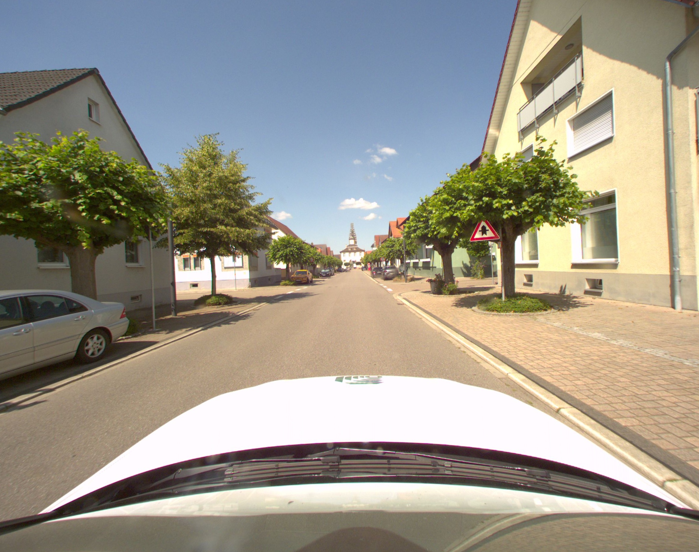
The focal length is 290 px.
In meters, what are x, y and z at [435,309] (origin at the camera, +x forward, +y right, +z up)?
(9.90, 2.97, -1.12)

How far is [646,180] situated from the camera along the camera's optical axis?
24.1ft

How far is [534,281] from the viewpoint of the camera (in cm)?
1247

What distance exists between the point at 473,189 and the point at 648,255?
5008 millimetres

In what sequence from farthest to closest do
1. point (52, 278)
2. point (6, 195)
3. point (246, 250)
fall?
point (246, 250)
point (52, 278)
point (6, 195)

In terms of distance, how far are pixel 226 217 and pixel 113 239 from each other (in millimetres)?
5506

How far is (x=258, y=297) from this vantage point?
18.3 metres

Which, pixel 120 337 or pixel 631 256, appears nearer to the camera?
pixel 120 337

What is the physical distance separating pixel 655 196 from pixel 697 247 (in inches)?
60.5

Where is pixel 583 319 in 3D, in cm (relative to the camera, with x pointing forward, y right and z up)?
(673, 551, -100)

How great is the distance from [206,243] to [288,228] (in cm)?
4829

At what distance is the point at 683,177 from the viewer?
6491mm

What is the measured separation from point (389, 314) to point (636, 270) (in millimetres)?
6924

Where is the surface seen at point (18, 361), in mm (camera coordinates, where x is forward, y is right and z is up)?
(4354, -4828, -1228)

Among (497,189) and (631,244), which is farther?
(631,244)

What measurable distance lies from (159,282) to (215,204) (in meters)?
5.36

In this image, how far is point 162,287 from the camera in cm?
1523

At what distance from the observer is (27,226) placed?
6.45 metres

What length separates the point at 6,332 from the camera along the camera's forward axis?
419 cm

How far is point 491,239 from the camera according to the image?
8289 mm

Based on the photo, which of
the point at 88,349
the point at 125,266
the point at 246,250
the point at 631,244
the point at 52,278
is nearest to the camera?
the point at 88,349

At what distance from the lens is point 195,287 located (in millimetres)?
28212

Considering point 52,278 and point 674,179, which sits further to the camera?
point 52,278
